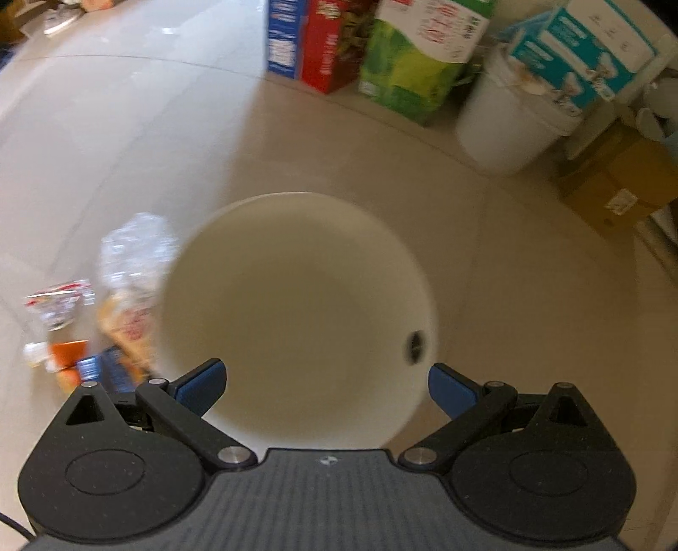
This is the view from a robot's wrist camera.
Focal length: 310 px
Depth check: which is nearer the camera, pixel (298, 178) or pixel (533, 534)?
[a] pixel (298, 178)
[b] pixel (533, 534)
b
Depth check: which is nearer the camera, pixel (173, 161) or pixel (546, 151)?
[a] pixel (546, 151)
[b] pixel (173, 161)
b
Pixel (533, 534) to pixel (173, 161), how far?
[a] 74 cm
[b] 111 cm
a
What is the true 3D distance from pixel (298, 178) to pixel (189, 175)?
[a] 22 cm
[b] 36 cm
a
